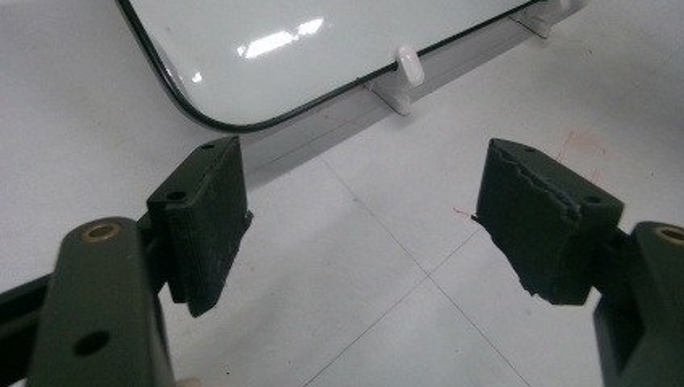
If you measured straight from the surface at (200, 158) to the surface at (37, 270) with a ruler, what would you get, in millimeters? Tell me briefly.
The surface at (37, 270) lies at a distance from the surface at (200, 158) of about 101 millimeters.
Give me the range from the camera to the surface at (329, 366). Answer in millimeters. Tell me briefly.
In this image, the depth of the surface at (329, 366) is roughly 135 millimeters.
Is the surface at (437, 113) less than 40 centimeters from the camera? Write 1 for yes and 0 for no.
1
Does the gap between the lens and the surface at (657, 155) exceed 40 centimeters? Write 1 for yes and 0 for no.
0
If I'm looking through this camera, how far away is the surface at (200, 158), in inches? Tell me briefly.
The surface at (200, 158) sits 3.7 inches from the camera.
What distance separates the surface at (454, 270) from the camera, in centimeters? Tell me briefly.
The z-distance from the camera to the surface at (454, 270) is 16.5 centimeters.
